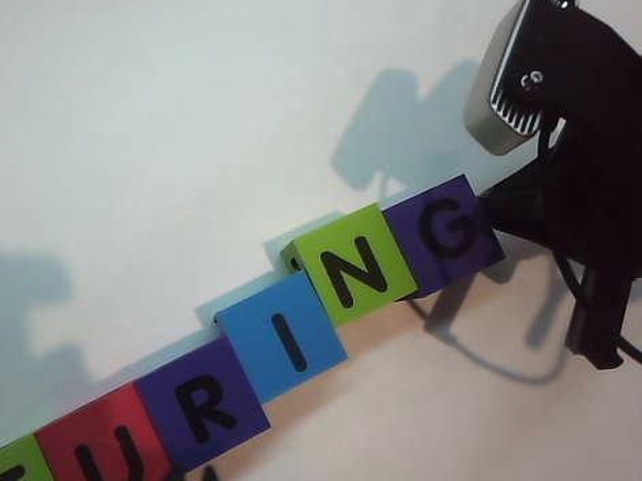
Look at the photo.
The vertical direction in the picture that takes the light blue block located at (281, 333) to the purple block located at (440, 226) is up.
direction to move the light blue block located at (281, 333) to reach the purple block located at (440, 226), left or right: right
